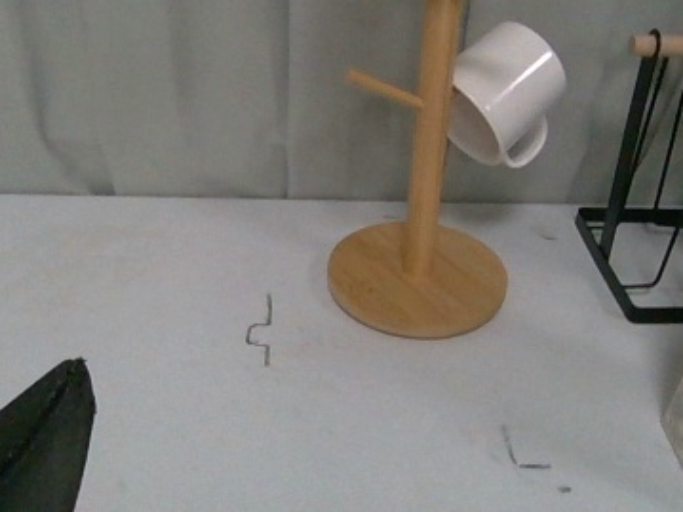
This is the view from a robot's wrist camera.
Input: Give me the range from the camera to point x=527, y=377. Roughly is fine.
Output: ~47 centimeters
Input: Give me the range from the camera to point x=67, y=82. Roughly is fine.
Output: ~55 centimeters
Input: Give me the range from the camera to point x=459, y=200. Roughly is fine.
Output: ~64 centimeters
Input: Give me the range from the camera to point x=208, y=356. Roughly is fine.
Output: ~48 centimeters
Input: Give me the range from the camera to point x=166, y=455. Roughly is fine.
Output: ~41 centimeters
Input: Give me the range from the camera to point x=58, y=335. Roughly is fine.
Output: ~49 centimeters
